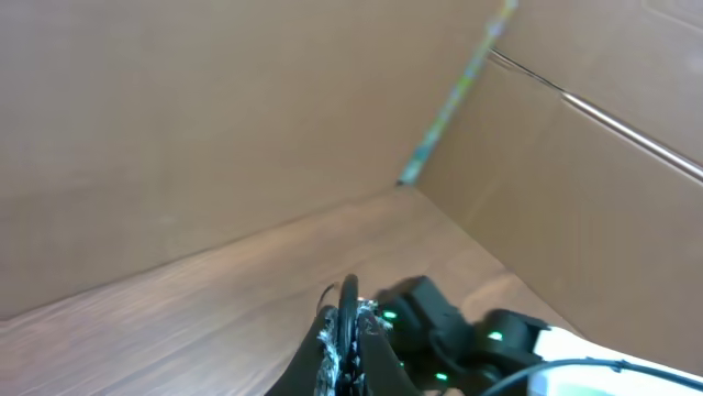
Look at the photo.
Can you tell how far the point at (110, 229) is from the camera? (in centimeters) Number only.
52.8
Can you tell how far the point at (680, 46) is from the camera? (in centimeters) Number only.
66.5
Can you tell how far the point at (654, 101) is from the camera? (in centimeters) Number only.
70.6
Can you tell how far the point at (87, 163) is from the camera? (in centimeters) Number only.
44.2
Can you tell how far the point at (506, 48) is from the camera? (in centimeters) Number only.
88.3
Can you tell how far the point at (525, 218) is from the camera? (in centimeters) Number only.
92.6
